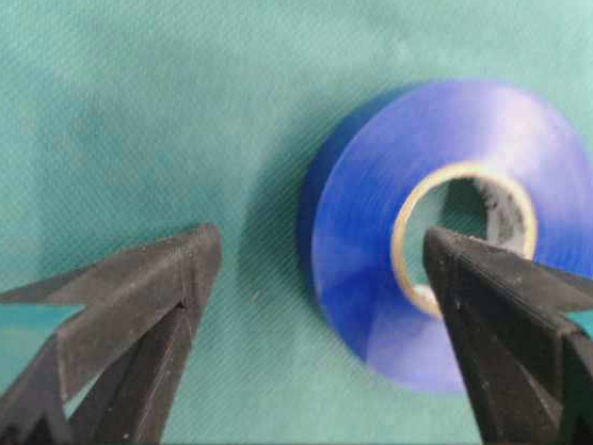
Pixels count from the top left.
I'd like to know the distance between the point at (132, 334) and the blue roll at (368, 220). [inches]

Looks like 2 in.

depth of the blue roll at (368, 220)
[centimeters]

15 cm.

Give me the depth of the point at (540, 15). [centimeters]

Estimated at 17 cm.

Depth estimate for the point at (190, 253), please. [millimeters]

Around 149 mm.

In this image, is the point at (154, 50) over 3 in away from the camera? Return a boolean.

true

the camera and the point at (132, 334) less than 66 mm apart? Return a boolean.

false

